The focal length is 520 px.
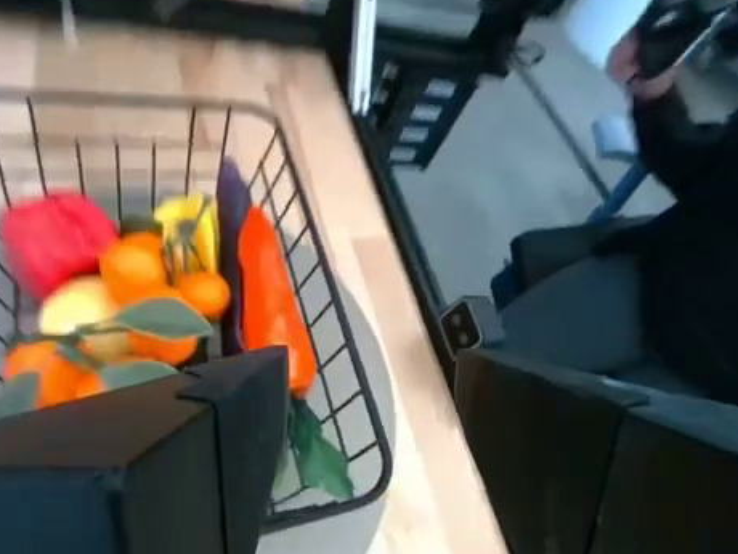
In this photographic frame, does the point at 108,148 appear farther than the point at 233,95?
No

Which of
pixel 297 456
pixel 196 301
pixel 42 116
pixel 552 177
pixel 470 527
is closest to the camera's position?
pixel 297 456

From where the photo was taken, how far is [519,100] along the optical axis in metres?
2.35

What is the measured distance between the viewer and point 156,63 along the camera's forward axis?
564 millimetres

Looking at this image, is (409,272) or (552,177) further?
(552,177)

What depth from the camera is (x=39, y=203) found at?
1.088ft

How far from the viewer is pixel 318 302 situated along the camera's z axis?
451mm

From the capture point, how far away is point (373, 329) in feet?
1.51

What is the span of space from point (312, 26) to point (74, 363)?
590 millimetres

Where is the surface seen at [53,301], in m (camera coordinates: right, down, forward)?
(-0.188, 0.014, 0.295)

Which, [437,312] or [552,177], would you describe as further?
[552,177]

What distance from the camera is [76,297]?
0.30m

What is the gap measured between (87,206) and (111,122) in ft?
0.62

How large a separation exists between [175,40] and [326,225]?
30.7 cm

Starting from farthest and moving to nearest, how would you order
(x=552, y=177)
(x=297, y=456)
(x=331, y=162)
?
(x=552, y=177) > (x=331, y=162) > (x=297, y=456)

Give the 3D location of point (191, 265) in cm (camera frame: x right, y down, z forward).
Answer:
(-11.5, -0.7, 32.9)

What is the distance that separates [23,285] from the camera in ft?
1.07

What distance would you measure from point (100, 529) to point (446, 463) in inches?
16.04

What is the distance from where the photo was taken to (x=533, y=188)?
1.97 m

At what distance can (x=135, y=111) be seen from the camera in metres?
0.51

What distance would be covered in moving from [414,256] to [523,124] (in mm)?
1913

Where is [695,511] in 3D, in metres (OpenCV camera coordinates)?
(0.034, 0.025, 0.056)

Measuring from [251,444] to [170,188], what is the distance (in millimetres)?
444
